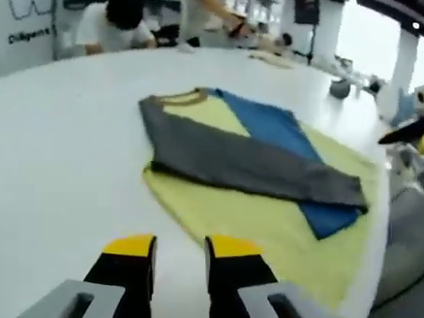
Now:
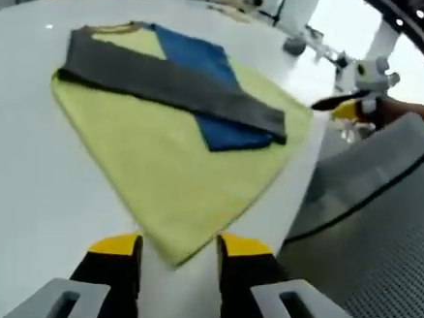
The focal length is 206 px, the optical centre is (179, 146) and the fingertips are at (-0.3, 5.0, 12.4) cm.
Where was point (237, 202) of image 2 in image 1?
[341, 285]
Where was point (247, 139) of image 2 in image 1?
[341, 219]
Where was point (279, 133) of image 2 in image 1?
[363, 205]
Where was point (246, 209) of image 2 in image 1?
[346, 290]
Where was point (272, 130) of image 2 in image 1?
[358, 203]
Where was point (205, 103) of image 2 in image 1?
[304, 189]
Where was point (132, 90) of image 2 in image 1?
[235, 183]
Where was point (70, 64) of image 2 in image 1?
[160, 153]
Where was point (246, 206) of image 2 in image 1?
[346, 286]
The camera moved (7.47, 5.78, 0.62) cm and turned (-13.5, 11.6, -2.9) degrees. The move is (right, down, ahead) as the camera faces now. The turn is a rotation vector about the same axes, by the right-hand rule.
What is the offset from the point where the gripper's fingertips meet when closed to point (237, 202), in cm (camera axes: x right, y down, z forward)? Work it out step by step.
Match in image 1: (341, 285)
Lens distortion: too large to triangulate
Estimated depth ≈ 17.2 cm
Right of the camera ≈ 5.2 cm
Down from the camera ≈ 4.9 cm
Offset = (right, down, depth) - fingertips = (5.2, 4.9, 17.2) - (-0.3, 5.0, 12.4) = (5.5, -0.1, 4.8) cm
Would the fingertips close on that exact spot? no
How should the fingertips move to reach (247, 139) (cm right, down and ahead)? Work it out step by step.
Match in image 1: (341, 219)
Lens distortion: too large to triangulate
Estimated depth ≈ 23.0 cm
Right of the camera ≈ 7.9 cm
Down from the camera ≈ -0.8 cm
Offset = (right, down, depth) - fingertips = (7.9, -0.8, 23.0) - (-0.3, 5.0, 12.4) = (8.2, -5.8, 10.6) cm
Would the fingertips close on that exact spot? no
